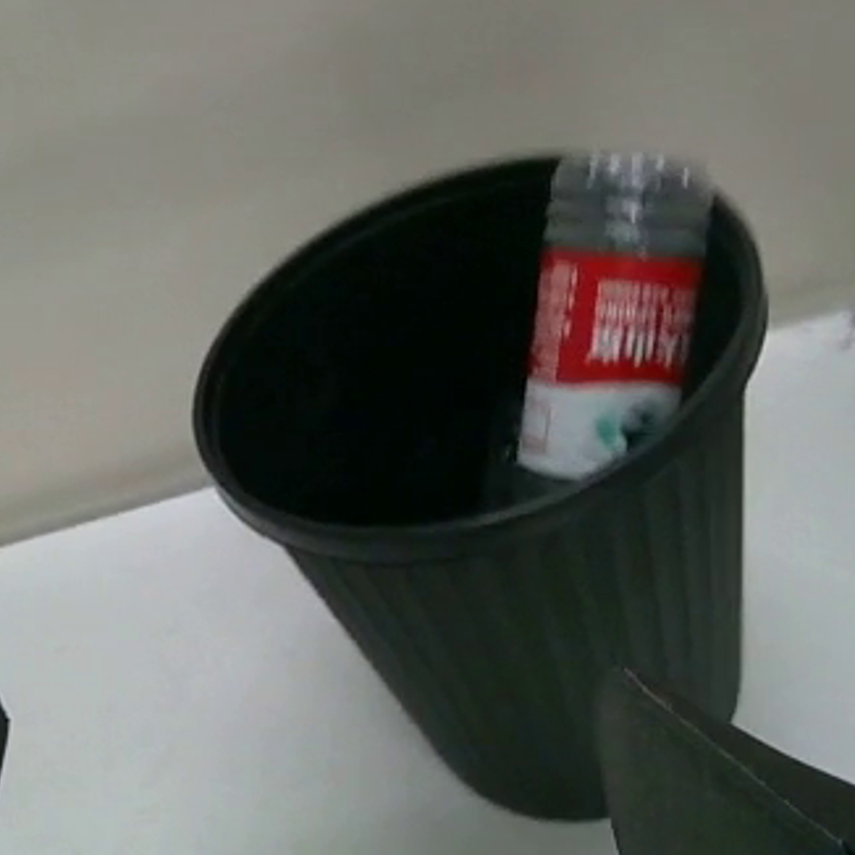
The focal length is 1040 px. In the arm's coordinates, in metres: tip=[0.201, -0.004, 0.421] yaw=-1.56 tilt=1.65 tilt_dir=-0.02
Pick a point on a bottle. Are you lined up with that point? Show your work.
Bottle: at (628, 213)
Spot straight below the gripper: below the picture
Error right in the picture ≈ 0.088 m
Error up in the picture ≈ 0.278 m
Picture right, in the arm's axes = (cos(yaw), sin(yaw)) = (cos(-1.56), sin(-1.56)) = (0.011, -1.000)
Picture up, in the arm's axes = (-sin(yaw), cos(yaw)) = (1.000, 0.011)
Move = error right * picture right + error up * picture up = 0.088 * (0.011, -1.000) + 0.278 * (1.000, 0.011) = (0.279, -0.085) m
Target = tip + move = (0.201, -0.004) + (0.279, -0.085) = (0.480, -0.089) m
Length of the move = sqrt(0.279^2 + (-0.085)^2) = 0.292 m
Lined up (within 0.02 m)? 0.292 >= 0.02, so no
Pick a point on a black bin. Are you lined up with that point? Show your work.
Black bin: at (365, 373)
Spot straight below the gripper: below the picture
Error right in the picture ≈ -0.046 m
Error up in the picture ≈ 0.362 m
Picture right, in the arm's axes = (cos(yaw), sin(yaw)) = (cos(-1.56), sin(-1.56)) = (0.011, -1.000)
Picture up, in the arm's axes = (-sin(yaw), cos(yaw)) = (1.000, 0.011)
Move = error right * picture right + error up * picture up = -0.046 * (0.011, -1.000) + 0.362 * (1.000, 0.011) = (0.361, 0.050) m
Target = tip + move = (0.201, -0.004) + (0.361, 0.050) = (0.562, 0.046) m
Length of the move = sqrt(0.361^2 + 0.050^2) = 0.364 m
Lined up (within 0.02 m)? 0.364 >= 0.02, so no
